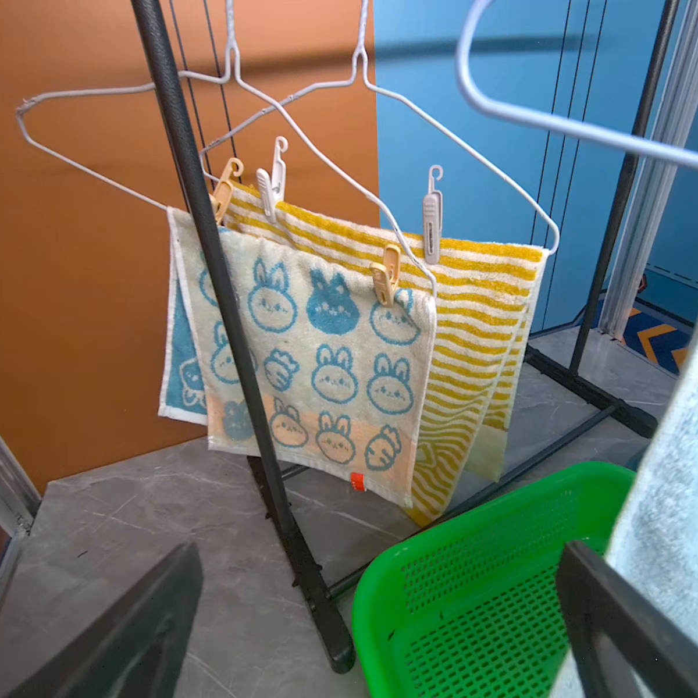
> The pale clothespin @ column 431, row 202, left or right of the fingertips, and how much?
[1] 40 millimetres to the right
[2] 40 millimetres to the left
1
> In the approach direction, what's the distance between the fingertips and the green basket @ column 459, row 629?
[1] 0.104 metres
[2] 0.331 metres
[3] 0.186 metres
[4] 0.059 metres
3
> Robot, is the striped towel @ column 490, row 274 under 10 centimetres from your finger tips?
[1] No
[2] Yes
1
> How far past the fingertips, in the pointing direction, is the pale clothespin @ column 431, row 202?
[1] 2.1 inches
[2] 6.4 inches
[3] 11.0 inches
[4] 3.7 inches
3
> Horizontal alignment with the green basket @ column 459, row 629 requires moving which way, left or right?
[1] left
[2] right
2
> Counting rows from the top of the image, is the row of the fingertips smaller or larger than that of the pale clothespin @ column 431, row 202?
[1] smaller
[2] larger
2
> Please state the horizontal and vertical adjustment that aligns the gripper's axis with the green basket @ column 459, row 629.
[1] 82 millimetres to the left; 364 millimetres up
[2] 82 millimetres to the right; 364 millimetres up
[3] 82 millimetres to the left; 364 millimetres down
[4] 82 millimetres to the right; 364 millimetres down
4
